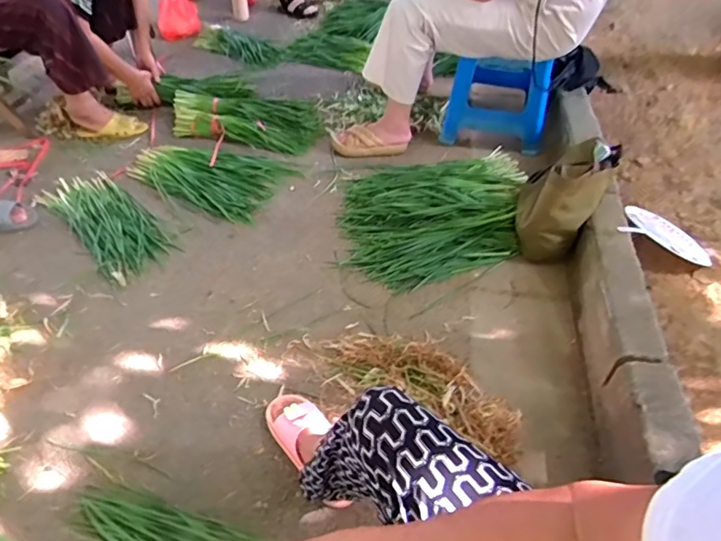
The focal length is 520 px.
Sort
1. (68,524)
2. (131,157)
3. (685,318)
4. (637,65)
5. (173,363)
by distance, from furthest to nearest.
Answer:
(637,65) > (131,157) > (685,318) > (173,363) > (68,524)

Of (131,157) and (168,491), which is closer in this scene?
(168,491)

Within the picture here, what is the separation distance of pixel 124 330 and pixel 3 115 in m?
1.068

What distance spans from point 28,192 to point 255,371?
0.966 meters

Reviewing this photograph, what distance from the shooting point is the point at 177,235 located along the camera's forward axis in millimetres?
1360

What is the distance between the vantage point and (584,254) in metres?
1.251

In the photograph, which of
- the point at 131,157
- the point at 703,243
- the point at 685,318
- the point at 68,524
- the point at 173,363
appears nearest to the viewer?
the point at 68,524

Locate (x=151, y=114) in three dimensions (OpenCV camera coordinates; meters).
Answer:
(-0.752, -0.561, 1.801)

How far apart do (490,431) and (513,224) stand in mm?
593

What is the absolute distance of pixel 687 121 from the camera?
5.887ft

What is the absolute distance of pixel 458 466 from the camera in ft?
1.742

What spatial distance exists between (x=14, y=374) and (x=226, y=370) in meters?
0.448

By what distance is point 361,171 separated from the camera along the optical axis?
1.562m

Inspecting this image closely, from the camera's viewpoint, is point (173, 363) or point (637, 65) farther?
point (637, 65)

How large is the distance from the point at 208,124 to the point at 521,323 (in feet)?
3.780

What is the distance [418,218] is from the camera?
1.380 metres

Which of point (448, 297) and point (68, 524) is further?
point (448, 297)

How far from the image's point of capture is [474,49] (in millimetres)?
1490

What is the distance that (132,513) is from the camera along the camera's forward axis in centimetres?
87.0

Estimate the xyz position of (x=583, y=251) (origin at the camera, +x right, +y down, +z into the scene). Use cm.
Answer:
(51.7, -4.5, 125.2)

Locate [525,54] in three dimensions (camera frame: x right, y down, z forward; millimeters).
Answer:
(448, -590, 1453)

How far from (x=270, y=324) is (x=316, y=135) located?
76.8cm

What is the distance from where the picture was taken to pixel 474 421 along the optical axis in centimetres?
99.2
